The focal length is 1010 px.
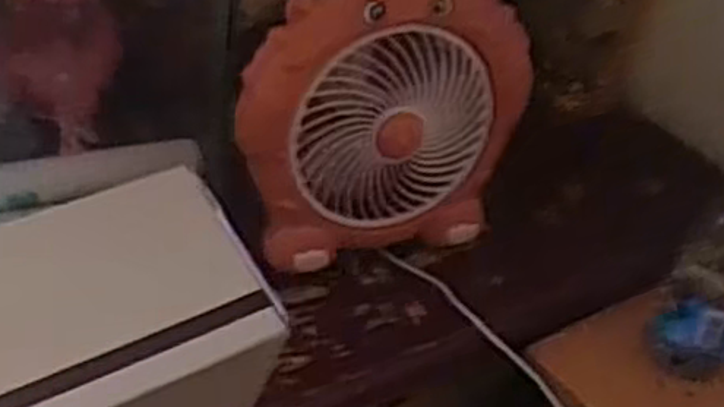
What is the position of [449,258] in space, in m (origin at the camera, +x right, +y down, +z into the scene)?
(0.080, 0.050, 0.929)

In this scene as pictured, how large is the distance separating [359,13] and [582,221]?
32.1 cm

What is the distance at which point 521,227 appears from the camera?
99.7cm

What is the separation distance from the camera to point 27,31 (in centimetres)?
88.8

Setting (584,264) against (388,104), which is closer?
(388,104)

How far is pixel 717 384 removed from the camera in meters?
0.842

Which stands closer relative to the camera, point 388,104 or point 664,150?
point 388,104

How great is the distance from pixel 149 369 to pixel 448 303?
1.313 feet

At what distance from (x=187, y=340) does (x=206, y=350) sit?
0.012 m

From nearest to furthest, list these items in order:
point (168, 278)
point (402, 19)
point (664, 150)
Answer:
point (168, 278)
point (402, 19)
point (664, 150)

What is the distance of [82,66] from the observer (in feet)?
2.949

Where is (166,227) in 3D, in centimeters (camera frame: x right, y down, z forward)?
(-10.7, 1.3, 54.6)

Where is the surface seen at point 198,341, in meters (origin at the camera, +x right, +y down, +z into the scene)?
(-0.086, 0.073, 0.526)

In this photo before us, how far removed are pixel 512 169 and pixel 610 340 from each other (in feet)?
0.792

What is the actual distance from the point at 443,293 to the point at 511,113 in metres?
0.164

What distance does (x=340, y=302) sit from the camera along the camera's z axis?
0.840m

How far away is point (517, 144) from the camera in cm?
109.1

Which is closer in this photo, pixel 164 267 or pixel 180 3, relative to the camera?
pixel 164 267

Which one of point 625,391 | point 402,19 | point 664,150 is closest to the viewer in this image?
point 402,19

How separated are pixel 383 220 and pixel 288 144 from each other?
11.4 centimetres

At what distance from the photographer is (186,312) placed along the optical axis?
53.0cm

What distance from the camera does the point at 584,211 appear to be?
0.946 metres

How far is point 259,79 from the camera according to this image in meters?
0.759
